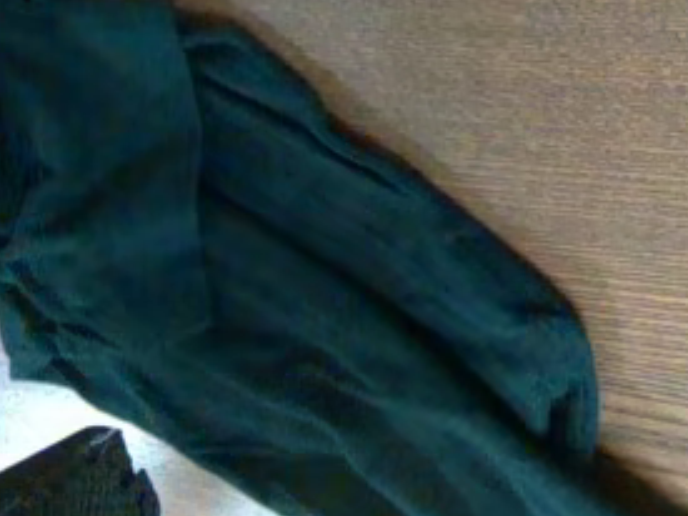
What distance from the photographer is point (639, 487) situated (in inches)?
10.66

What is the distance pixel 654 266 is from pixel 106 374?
228mm

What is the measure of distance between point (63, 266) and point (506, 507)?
0.580 ft

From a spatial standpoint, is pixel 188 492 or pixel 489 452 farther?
pixel 188 492

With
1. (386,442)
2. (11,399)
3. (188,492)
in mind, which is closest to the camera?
(386,442)

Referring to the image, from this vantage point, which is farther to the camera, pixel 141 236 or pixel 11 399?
pixel 11 399

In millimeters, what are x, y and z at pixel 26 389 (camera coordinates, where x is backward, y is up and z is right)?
(-414, -61, -143)

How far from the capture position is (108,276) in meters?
0.312

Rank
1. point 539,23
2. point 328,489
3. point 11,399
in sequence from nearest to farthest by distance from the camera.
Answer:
1. point 539,23
2. point 328,489
3. point 11,399

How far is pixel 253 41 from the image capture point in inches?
10.98

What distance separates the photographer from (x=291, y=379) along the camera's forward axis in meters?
0.308

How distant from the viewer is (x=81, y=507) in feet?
0.300

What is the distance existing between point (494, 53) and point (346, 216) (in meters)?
0.076

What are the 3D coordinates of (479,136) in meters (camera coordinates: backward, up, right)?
(-0.254, 0.038, 0.043)

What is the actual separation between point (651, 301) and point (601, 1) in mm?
93

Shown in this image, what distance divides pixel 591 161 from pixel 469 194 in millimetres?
43

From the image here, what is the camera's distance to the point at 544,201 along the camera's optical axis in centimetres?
25.0

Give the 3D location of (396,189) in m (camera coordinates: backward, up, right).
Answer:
(-0.268, 0.022, 0.018)

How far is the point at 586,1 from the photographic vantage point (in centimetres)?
22.2

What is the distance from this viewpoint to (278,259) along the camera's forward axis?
29.8 cm

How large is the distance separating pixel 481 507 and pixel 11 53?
0.217m

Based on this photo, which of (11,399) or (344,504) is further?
(11,399)

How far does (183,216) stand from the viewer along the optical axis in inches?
11.78
